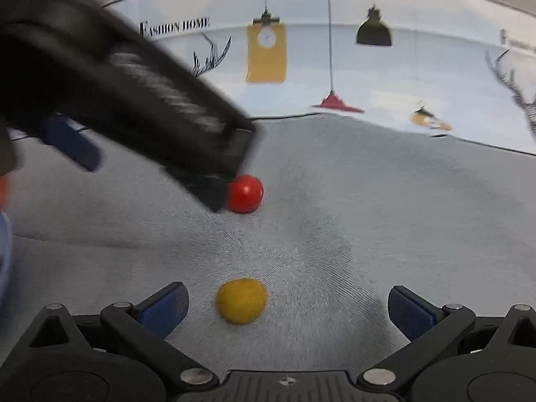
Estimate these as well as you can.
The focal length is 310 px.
### To pick up the yellow fruit at <242, 300>, how wide is it across?
(a) 29 mm
(b) 15 mm
a

### between the red fruit at <245, 193> and the yellow fruit at <242, 300> which is further from camera
(a) the red fruit
(b) the yellow fruit
a

### Q: distance between the yellow fruit at <242, 300> and the red fruit at <245, 193>?
(a) 67 mm
(b) 133 mm
(c) 94 mm
c

